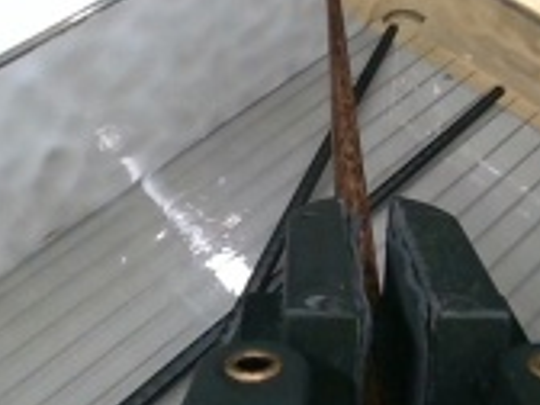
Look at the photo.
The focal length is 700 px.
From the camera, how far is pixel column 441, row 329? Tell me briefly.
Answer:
I'd say 7.0 centimetres.
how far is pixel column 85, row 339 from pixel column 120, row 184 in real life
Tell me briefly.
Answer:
Around 5.6 centimetres.
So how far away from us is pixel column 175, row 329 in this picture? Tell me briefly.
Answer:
Around 21.9 centimetres.
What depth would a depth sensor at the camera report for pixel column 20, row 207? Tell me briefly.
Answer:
I'd estimate 22.4 centimetres.
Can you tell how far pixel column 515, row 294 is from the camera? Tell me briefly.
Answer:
Maybe 21.7 centimetres.
